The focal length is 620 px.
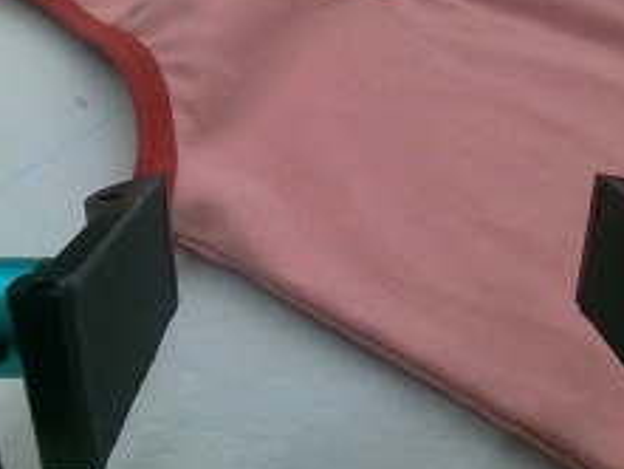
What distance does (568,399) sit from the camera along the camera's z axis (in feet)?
0.416

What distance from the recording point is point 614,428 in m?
0.123

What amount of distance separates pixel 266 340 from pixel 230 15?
0.357 ft

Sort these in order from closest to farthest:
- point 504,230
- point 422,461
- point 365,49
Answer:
point 422,461
point 504,230
point 365,49

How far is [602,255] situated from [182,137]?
11.1 cm

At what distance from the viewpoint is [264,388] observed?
127mm

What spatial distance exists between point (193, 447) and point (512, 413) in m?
0.063

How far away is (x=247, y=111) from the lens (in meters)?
0.179

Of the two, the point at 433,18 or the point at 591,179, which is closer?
the point at 591,179

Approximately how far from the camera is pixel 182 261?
0.146 meters

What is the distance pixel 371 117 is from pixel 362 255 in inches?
2.00

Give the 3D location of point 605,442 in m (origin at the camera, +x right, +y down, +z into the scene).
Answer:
(0.058, 0.041, 0.121)

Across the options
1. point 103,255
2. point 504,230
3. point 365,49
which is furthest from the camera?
point 365,49

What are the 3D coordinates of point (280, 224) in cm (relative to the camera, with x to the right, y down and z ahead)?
(-0.8, -0.3, 15.3)

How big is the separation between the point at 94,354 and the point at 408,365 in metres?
0.074

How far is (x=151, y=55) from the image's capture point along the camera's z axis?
17.9 centimetres

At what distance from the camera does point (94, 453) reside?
7.3cm

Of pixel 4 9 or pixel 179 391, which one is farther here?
pixel 4 9

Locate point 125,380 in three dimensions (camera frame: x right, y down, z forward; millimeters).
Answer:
(-24, 19, 82)

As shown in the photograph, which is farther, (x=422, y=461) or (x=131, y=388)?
(x=422, y=461)

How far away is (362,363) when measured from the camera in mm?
131

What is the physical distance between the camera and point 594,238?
99mm

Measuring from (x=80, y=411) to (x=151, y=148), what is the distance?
0.100 m
